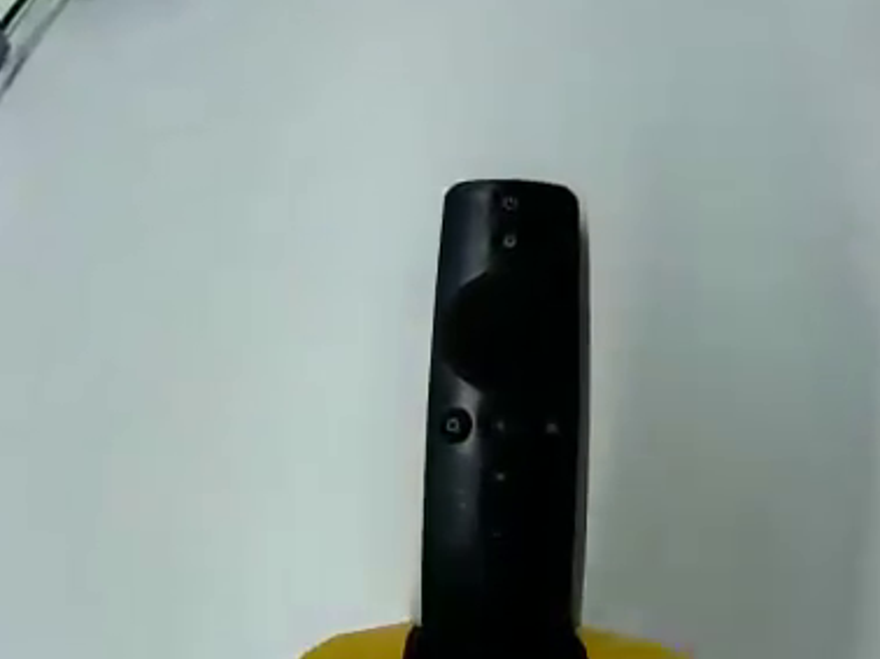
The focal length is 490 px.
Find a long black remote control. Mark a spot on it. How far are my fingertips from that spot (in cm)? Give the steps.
Where the fingertips would meet: at (489, 573), depth ≈ 12.4 cm
Long black remote control: at (508, 331), depth ≈ 11.2 cm
Ahead = object depth - fingertip depth = 11.2 - 12.4 = -1.2 cm
Right of the fingertips ≈ 0.5 cm
Down from the fingertips ≈ -6.2 cm
Total distance = √(ahead² + right² + down²) = √((-1.2)² + 0.5² + (-6.2)²) = 6.3 cm
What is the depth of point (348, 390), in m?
0.129
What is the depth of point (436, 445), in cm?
11.1
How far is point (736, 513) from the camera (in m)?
0.122
